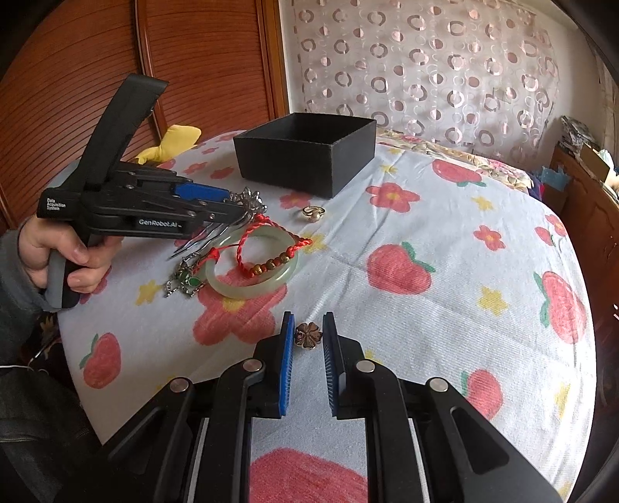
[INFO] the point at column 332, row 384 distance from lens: 74 mm
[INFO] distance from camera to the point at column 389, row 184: 244 mm
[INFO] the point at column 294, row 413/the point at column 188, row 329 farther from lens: the point at column 188, row 329
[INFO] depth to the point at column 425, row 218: 198 mm
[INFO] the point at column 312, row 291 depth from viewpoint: 154 mm
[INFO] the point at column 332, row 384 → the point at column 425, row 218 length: 179 mm
